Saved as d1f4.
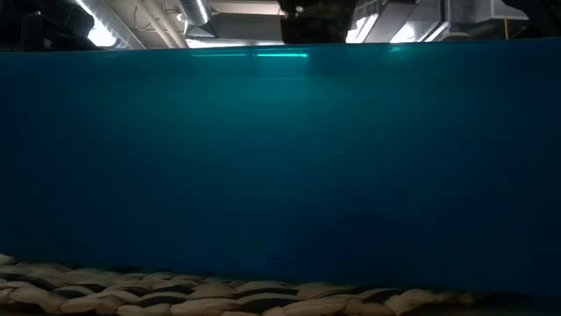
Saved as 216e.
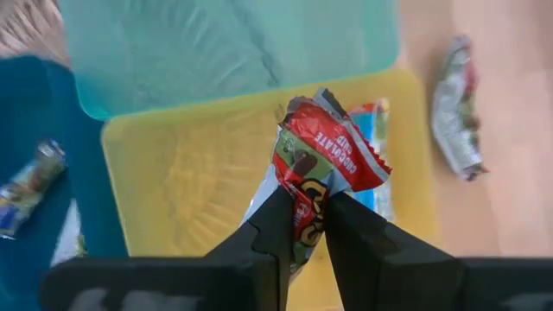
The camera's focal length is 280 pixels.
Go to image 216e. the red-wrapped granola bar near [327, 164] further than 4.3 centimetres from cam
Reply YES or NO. YES
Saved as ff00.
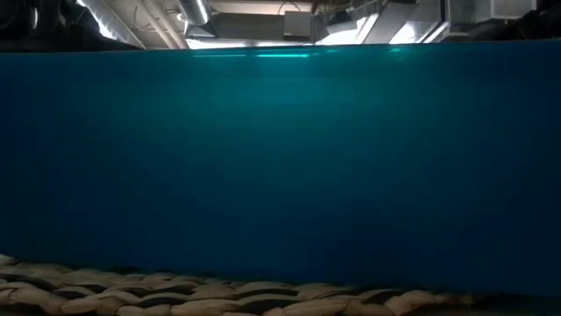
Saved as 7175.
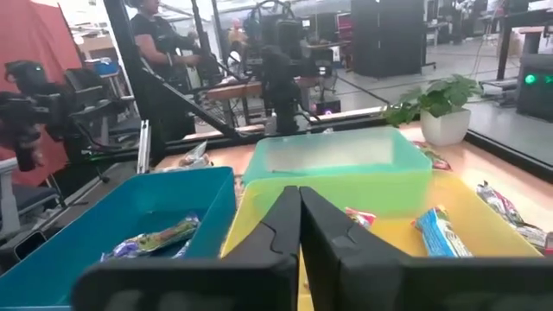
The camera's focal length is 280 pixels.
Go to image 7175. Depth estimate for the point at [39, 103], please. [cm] 64.6
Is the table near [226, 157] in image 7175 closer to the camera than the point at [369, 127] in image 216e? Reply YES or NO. NO
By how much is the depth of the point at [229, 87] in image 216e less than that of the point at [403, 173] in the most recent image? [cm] 6.7
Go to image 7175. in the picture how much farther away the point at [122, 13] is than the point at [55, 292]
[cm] 34.5
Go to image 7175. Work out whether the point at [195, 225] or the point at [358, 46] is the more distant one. point at [358, 46]
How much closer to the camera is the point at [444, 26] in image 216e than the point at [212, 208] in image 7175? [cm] 7.1
